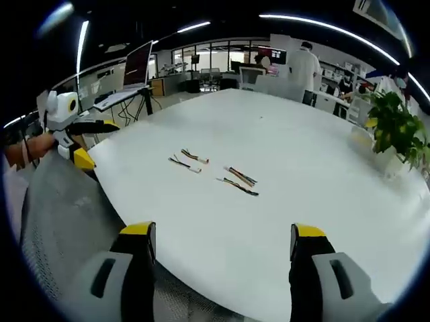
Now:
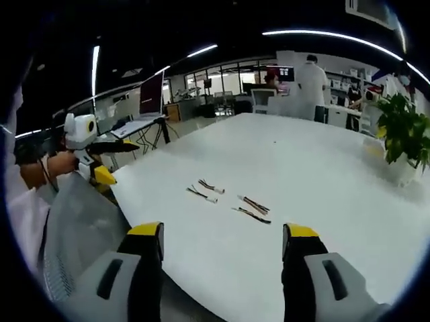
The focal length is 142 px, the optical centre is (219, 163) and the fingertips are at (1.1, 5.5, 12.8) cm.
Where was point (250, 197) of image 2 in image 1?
[236, 168]
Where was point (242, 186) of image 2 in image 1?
[228, 157]
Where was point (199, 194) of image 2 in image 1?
[182, 163]
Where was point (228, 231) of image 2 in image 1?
[212, 203]
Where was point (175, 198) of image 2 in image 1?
[157, 169]
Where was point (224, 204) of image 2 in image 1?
[208, 174]
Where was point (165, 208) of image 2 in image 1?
[146, 179]
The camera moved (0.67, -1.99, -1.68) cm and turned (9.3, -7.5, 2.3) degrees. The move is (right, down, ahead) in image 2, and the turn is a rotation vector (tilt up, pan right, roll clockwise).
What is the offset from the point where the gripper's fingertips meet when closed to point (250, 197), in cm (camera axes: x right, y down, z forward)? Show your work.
In image 1: (236, 168)
Lens distortion: small
Corrected for the turn = (236, 168) rotated by (-9.3, 7.5, -2.3) degrees = (256, 191)
Shift in x = 256 - 250 = 6 px, too small to triangulate
Depth ≈ 32.7 cm
Right of the camera ≈ 7.4 cm
Down from the camera ≈ 8.1 cm
From the fingertips = (right, down, depth) - fingertips = (7.4, 8.1, 32.7) - (1.1, 5.5, 12.8) = (6.3, 2.6, 19.9) cm
Between the fingers? no
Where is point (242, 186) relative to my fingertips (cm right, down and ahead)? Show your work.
In image 1: (228, 157)
Lens distortion: small
Corrected for the turn = (228, 157) rotated by (-9.3, 7.5, -2.3) degrees = (247, 180)
Shift in y = 180 - 186 = -6 px, too small to triangulate
Depth ≈ 36.4 cm
Right of the camera = (x - centre x) × depth / focal length = (242 - 219) × 36.4 / 142 = 5.9 cm
Down from the camera = (y - centre y) × depth / focal length = (186 - 163) × 36.4 / 142 = 5.9 cm
From the fingertips = (right, down, depth) - fingertips = (5.9, 5.9, 36.4) - (1.1, 5.5, 12.8) = (4.8, 0.4, 23.6) cm
Between the fingers? no
